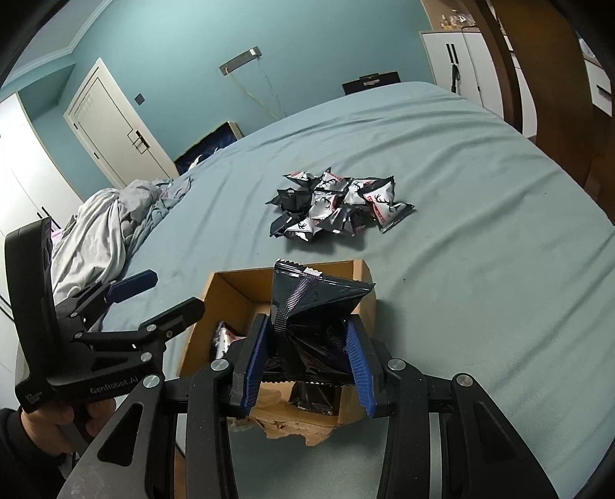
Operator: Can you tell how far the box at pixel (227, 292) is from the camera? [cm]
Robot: 27.5 centimetres
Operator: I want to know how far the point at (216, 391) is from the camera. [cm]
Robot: 6.2 centimetres
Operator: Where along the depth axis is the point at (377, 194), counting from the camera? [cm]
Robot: 29.1 centimetres
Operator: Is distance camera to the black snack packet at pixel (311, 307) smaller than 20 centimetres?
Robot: yes
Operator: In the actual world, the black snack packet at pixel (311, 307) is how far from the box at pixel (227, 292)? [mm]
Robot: 197 millimetres
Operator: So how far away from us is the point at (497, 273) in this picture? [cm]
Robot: 19.1 centimetres
